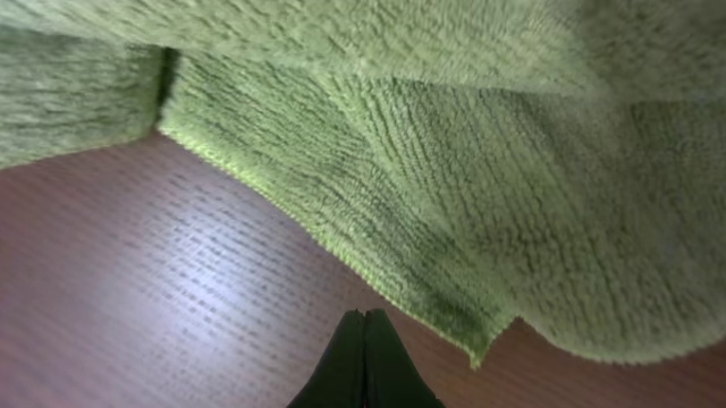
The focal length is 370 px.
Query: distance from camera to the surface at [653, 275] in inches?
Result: 4.0 in
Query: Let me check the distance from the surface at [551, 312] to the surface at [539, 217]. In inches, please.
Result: 1.1 in
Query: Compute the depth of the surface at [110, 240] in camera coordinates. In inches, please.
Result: 5.7 in
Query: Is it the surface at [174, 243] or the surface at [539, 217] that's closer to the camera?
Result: the surface at [539, 217]
